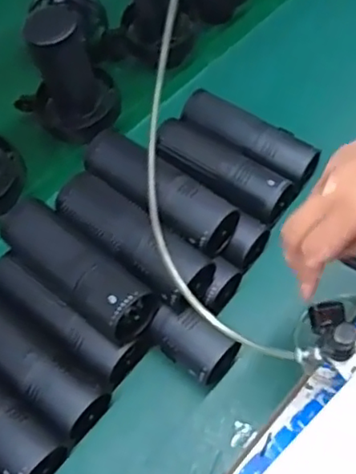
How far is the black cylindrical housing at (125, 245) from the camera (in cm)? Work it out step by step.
Edge pixels: (63, 186), (205, 294)
True size ≈ 16.9 cm
Size in pixels = √((205 - 63)² + (294 - 186)²) = 178 px
Focal length ≈ 590 px
Depth = focal length · true size / size in pixels = 590 · 16.9 / 178 = 56.0 cm
